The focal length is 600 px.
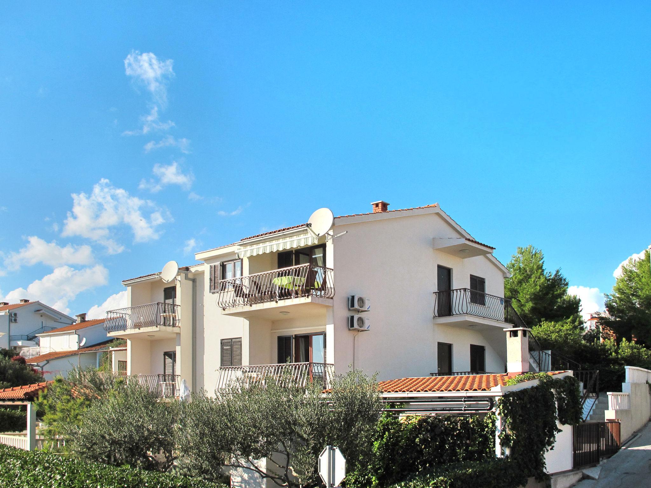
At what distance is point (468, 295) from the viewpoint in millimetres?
24016

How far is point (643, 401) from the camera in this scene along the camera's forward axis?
2423cm

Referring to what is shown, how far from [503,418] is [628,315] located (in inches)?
1136

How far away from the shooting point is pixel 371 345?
20.6 m

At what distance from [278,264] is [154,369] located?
9.77 meters

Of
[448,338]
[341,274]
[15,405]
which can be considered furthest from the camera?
[15,405]

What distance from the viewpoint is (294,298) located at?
19.7 metres

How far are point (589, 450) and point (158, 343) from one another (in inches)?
766

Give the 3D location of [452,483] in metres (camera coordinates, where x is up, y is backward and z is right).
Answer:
(-4.65, -11.73, 2.46)

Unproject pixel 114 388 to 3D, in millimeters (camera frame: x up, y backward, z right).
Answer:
(-4797, -20078, -6993)

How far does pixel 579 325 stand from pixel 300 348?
2372 centimetres

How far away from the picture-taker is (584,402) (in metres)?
21.0

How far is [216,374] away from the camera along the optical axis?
24.4 meters

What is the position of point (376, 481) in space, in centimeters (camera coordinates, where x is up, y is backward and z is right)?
(-591, -1503, 127)

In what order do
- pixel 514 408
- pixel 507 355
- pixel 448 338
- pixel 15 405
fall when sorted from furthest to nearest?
pixel 15 405
pixel 448 338
pixel 507 355
pixel 514 408

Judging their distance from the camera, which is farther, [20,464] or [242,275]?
[242,275]

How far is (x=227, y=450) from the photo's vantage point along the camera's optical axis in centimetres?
1282

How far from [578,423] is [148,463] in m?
11.5

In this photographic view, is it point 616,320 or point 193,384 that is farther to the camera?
point 616,320

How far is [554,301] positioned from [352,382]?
29539 millimetres

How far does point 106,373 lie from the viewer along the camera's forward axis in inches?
930

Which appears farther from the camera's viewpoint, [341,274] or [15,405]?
[15,405]

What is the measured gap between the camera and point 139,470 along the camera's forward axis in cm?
1303
